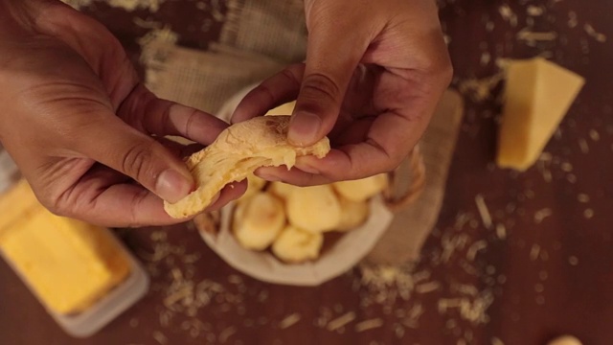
Q: Across, is the yellow cheese block at (533,109) bigger than 3 centimetres? Reply YES or NO.
A: YES
Q: distance camera the yellow cheese block at (533,109)
(Unit: cm)
A: The yellow cheese block at (533,109) sits about 89.6 centimetres away.
